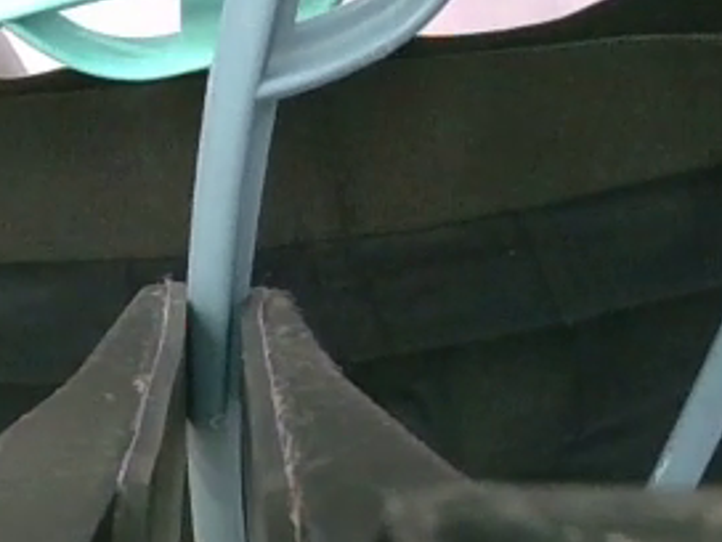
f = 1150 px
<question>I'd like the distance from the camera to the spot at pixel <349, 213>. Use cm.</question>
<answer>22.4cm</answer>
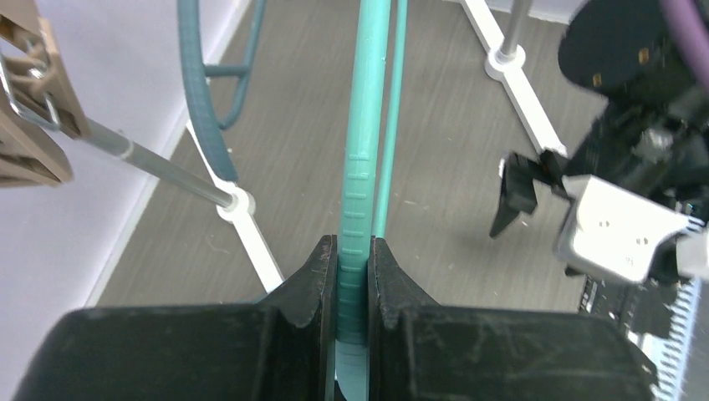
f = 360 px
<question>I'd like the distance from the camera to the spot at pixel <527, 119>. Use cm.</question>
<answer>55.1cm</answer>
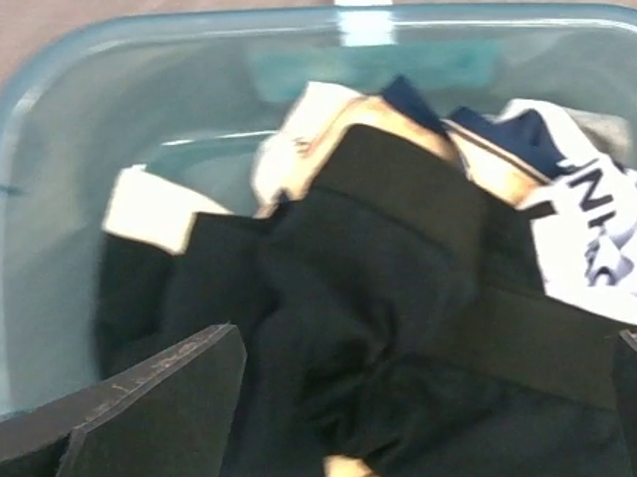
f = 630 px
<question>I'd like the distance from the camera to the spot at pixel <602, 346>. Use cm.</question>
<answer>25.8cm</answer>
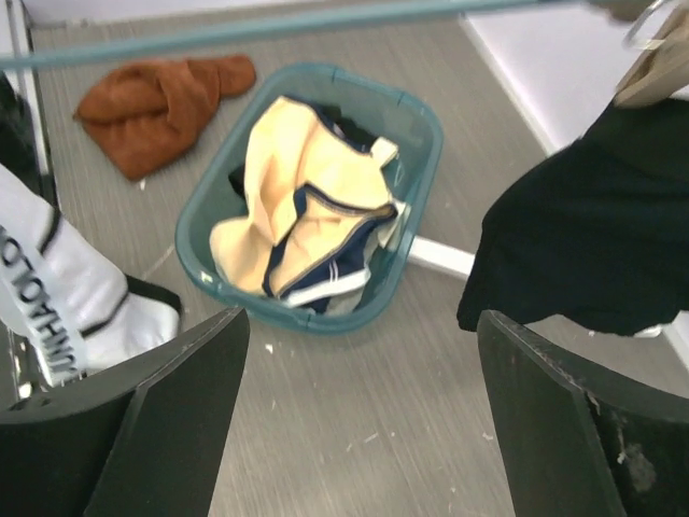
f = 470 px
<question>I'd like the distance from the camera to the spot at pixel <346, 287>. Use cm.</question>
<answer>54.8cm</answer>
